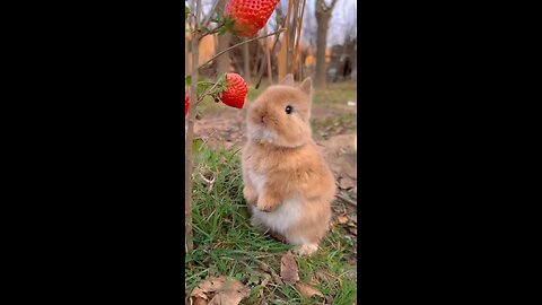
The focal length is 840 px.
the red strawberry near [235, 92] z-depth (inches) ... 31
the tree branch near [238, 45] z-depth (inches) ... 31
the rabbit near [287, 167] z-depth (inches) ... 32
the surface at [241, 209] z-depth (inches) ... 33
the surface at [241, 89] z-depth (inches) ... 31
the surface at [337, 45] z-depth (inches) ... 33
